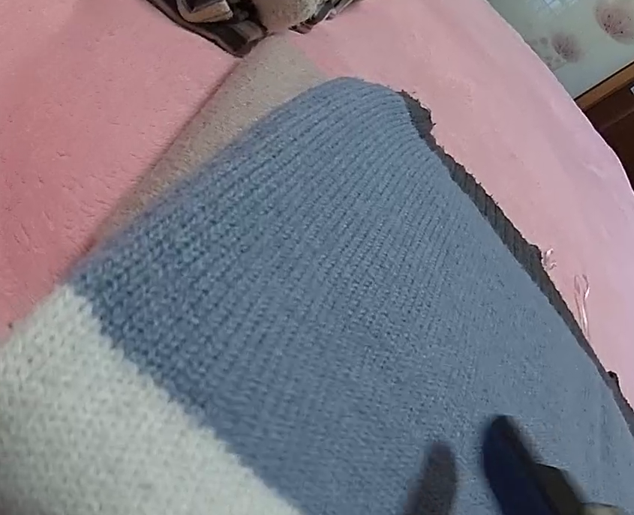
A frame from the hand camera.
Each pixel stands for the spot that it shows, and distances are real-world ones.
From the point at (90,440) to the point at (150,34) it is 16.2 cm.
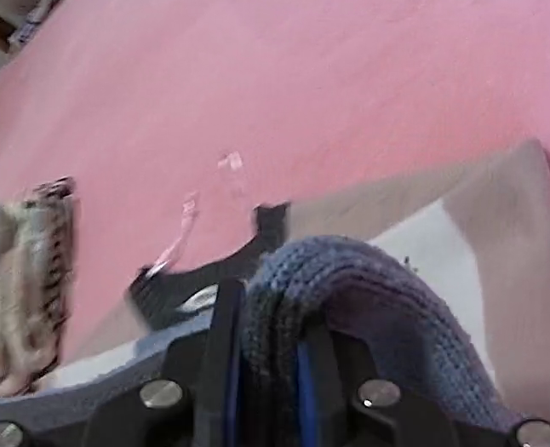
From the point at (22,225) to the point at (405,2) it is 50.2 cm.
